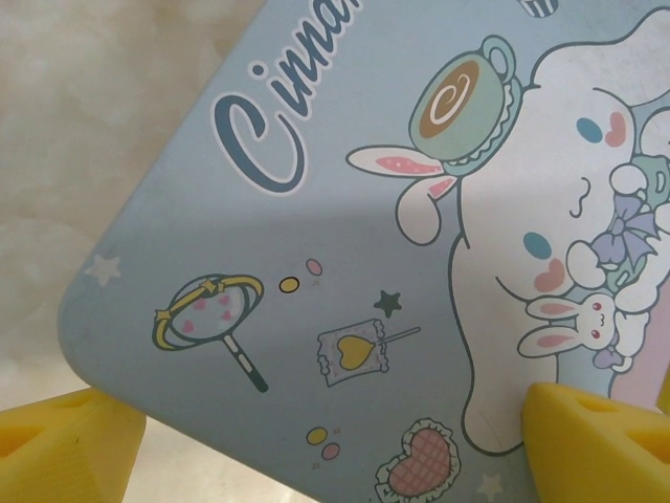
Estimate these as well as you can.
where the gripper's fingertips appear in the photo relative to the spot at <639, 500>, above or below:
above
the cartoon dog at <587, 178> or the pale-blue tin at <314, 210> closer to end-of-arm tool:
the pale-blue tin
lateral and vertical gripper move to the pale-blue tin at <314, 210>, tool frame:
left by 0.4 cm, up by 4.4 cm
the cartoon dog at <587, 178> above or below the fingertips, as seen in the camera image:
above
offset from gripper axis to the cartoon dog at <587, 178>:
right by 6.1 cm, up by 4.6 cm
